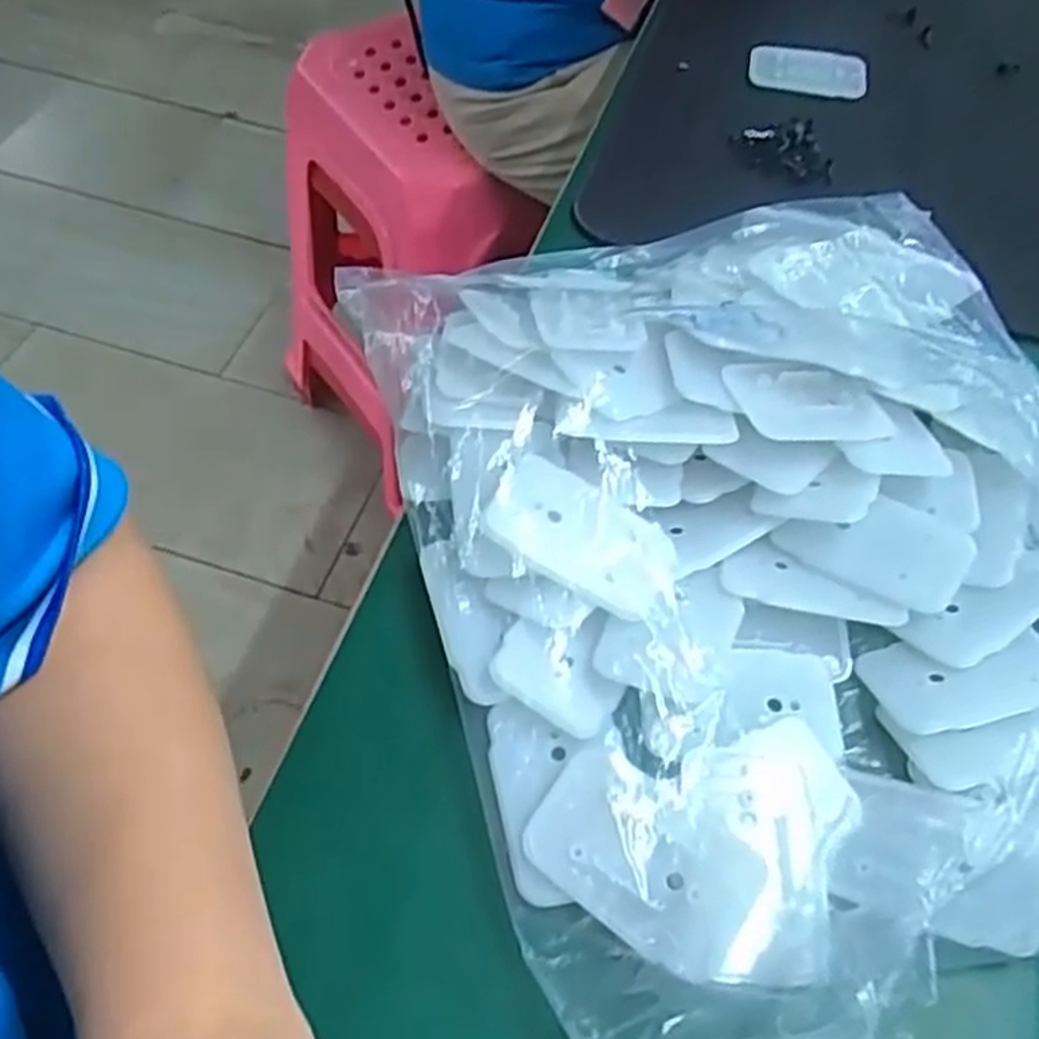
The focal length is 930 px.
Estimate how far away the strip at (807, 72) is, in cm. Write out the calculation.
Opposite edges: (748, 63), (867, 81)
Real size ≈ 7.3 cm
Size in pixels = √((867 − 748)² + (81 − 63)²) = 120 px
Depth = focal length × real size / size in pixels = 930 × 7.3 / 120 = 56.6 cm
